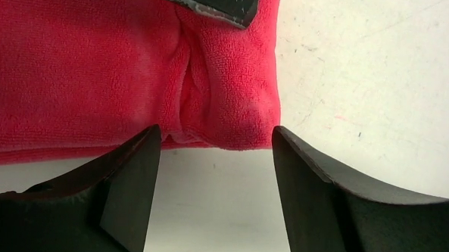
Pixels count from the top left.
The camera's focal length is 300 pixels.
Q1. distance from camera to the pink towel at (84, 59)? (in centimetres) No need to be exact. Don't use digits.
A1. Sixteen centimetres

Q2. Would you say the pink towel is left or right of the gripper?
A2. Left

